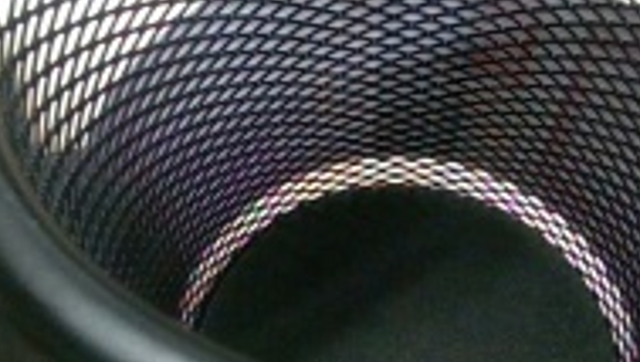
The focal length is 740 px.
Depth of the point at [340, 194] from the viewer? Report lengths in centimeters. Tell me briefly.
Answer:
The distance from the camera to the point at [340, 194] is 15.7 centimeters.
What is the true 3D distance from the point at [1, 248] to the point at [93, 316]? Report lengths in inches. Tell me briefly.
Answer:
Between the point at [1, 248] and the point at [93, 316], the distance is 0.4 inches.
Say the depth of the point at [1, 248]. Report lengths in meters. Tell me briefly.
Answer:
The estimated depth of the point at [1, 248] from the camera is 0.054 meters.
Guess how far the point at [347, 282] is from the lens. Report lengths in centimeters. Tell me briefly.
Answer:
The depth of the point at [347, 282] is 14.4 centimeters.
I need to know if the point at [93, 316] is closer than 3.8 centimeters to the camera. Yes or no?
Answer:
No
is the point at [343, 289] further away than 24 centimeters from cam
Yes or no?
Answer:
No
